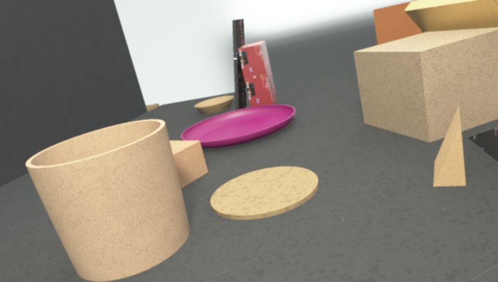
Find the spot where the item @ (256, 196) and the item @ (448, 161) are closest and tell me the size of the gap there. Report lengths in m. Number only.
0.092
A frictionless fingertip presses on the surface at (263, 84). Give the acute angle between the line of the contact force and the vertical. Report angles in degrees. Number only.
90
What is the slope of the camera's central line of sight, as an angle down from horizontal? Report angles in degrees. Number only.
16
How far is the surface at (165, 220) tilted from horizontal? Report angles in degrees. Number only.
86
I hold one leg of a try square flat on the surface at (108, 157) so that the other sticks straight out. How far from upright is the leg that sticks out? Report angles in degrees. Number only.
89
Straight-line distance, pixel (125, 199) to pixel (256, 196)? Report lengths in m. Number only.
0.125
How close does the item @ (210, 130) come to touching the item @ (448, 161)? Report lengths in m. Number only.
0.214
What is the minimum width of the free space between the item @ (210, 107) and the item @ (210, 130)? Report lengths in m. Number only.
0.110
